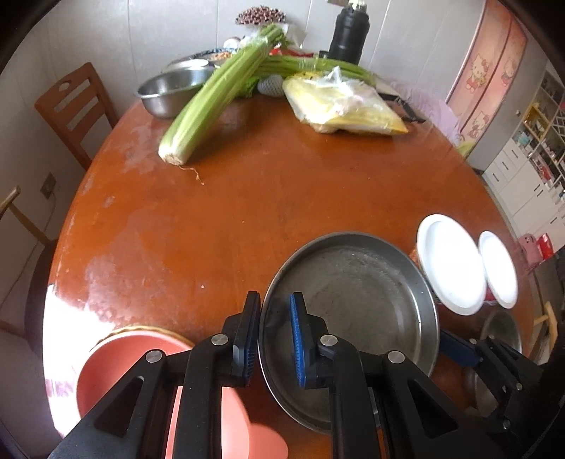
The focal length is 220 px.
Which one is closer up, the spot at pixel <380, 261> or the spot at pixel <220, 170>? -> The spot at pixel <380, 261>
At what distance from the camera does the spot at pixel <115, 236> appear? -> About 19.3 cm
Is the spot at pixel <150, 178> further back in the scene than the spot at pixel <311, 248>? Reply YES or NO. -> YES
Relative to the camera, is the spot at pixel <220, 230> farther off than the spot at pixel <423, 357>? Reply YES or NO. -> YES
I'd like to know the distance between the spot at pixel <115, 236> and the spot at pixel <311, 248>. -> About 21.0 cm
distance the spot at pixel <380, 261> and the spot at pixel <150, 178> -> About 27.4 cm
